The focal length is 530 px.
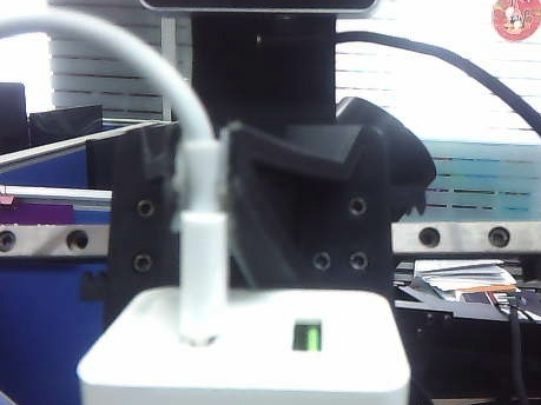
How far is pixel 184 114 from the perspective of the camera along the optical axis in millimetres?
84

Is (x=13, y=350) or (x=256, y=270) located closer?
(x=256, y=270)

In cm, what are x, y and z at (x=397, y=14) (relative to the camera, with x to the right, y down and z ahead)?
(42.0, -62.1, 175.5)

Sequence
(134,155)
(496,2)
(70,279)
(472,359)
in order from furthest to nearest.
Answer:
1. (496,2)
2. (70,279)
3. (472,359)
4. (134,155)

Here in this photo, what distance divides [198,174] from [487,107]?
2.00 m

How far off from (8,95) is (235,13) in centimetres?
141.2

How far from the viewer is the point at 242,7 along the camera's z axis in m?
0.16

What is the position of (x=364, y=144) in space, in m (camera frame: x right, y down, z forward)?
(0.025, -0.016, 0.143)

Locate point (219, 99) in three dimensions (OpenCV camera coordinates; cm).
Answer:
(-1.6, -3.3, 17.3)

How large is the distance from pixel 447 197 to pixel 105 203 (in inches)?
60.45

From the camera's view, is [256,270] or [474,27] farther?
[474,27]

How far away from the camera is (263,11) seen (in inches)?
6.23

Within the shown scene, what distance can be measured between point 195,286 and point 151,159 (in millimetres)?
70

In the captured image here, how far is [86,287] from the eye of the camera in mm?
171

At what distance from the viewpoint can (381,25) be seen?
1768 mm

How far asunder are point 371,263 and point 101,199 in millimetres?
642

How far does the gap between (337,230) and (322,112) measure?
0.04 metres

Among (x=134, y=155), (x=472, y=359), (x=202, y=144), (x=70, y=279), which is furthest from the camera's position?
(x=70, y=279)

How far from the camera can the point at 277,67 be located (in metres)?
0.17

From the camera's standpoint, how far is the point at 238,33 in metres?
0.17

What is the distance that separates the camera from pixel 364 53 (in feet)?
6.13

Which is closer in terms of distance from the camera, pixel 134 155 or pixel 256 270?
pixel 256 270

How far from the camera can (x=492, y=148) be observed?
193.6 centimetres
